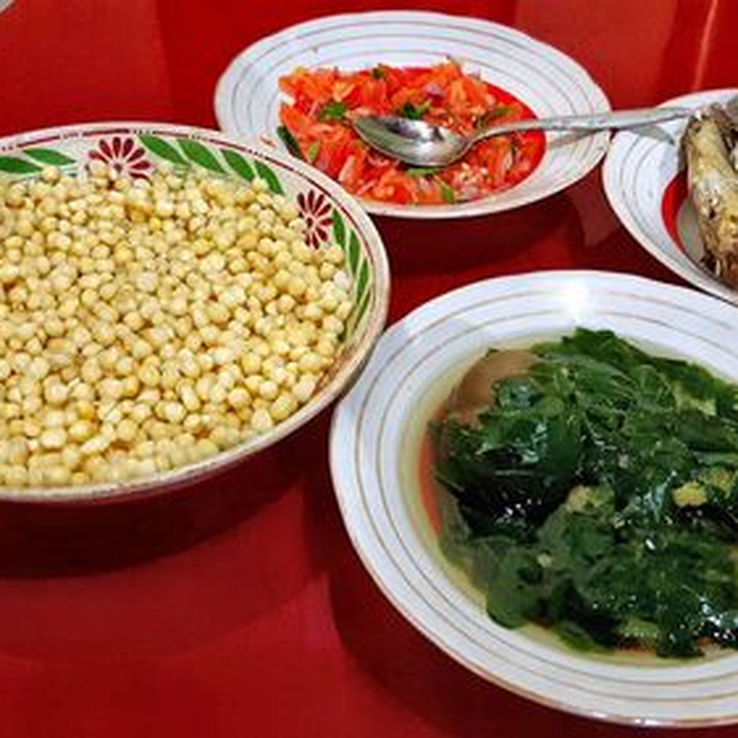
**Question:** how big is the metal spoon at (455, 145) lengthwise
**Answer:** 16.9 centimeters

**Question:** Now find how far the green leafy vegetable dish at (621, 497) is from the metal spoon at (455, 145).
**Answer:** 25.1 centimeters

**Question:** How far off is the metal spoon at (455, 145) from whoever took this picture?
**Answer:** 72.7 centimeters

**Question:** In this picture, how far from the camera is the green leafy vegetable dish at (621, 497)?
**Answer:** 54.8 centimeters

